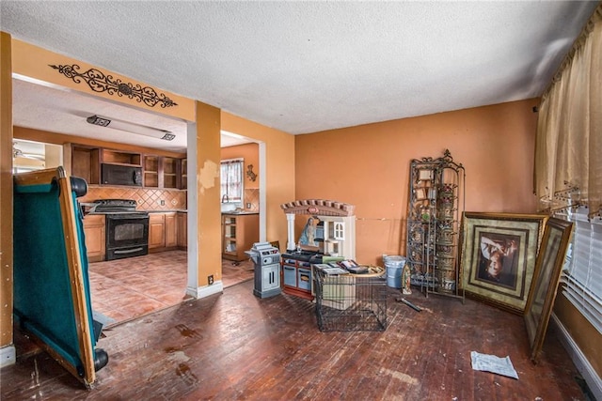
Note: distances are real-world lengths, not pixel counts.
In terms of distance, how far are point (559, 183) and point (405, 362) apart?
6.01 ft

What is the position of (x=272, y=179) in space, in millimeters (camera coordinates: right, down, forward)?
(-503, -363, 4809)

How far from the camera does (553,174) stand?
2.45 m

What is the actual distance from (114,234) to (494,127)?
6709 mm

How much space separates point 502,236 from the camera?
3.22 m

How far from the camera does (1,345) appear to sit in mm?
2051

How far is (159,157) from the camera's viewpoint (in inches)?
260

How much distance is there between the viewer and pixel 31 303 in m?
2.26

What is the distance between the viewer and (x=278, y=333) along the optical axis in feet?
8.43

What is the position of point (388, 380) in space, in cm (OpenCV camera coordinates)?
(61, 126, 191)

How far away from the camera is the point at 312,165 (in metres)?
5.09

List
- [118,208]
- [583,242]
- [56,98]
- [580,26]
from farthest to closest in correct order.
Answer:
[118,208]
[56,98]
[583,242]
[580,26]

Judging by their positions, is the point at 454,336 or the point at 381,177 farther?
the point at 381,177

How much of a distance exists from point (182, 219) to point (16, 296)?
412 centimetres

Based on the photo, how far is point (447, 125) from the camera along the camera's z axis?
383 centimetres

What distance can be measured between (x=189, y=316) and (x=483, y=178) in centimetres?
395

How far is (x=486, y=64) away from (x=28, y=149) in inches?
348

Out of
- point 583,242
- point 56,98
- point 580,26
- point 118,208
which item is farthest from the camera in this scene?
point 118,208

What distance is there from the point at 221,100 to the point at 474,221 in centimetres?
353

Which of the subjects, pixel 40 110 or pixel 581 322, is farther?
pixel 40 110

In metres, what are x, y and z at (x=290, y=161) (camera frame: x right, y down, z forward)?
(-0.21, -0.73, 5.21)

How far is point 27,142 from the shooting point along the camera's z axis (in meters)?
5.20

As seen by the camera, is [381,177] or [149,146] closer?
[381,177]
